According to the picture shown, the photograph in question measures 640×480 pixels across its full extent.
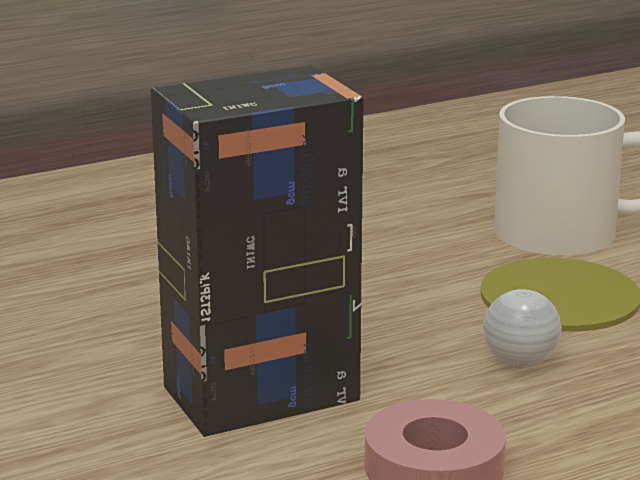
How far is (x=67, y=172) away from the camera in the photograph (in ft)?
3.80

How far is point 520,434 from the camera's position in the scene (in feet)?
2.67

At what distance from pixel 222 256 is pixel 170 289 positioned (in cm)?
5.4

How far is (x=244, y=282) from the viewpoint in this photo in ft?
2.58

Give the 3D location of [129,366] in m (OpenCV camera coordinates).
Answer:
(-0.106, 0.070, 0.882)

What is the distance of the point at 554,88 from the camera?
1340 millimetres

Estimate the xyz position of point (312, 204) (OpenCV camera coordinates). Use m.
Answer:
(-0.004, -0.018, 0.788)

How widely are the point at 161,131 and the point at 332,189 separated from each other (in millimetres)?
90

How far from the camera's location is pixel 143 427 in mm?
821

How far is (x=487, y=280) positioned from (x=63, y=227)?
0.29 m

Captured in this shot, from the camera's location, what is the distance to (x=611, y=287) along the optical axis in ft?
3.17

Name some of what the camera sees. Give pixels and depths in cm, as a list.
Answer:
- ball (522, 328): 85.7 cm
- coaster (569, 290): 96.4 cm

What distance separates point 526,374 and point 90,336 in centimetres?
25.0

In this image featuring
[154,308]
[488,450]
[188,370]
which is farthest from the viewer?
[154,308]

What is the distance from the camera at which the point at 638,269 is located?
1.00m

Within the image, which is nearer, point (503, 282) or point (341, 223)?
point (341, 223)

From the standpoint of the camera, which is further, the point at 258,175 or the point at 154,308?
the point at 154,308

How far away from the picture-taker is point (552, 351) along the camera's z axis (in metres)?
0.87
